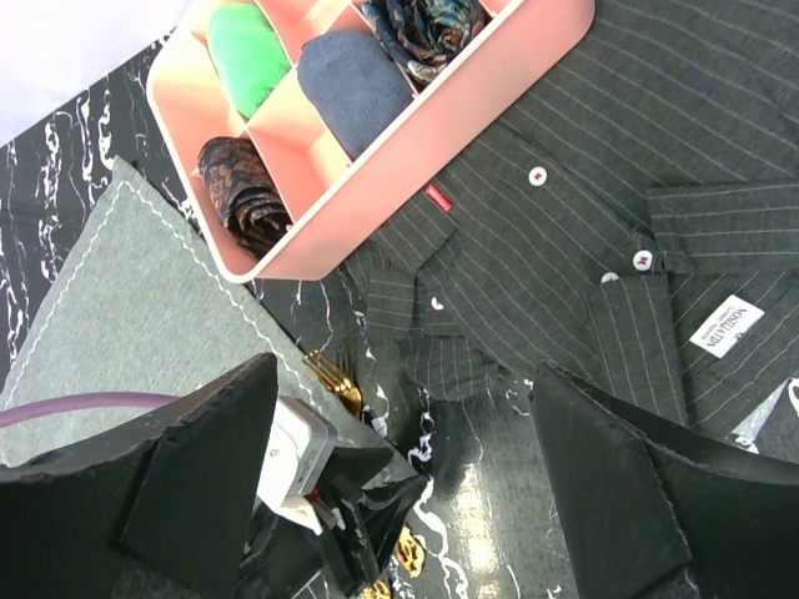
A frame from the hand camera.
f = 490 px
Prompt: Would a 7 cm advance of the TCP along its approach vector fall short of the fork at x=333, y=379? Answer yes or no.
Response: Yes

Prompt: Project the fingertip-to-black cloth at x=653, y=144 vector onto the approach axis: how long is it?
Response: 16.7 cm

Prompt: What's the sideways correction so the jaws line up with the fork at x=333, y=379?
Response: Left by 6.0 cm

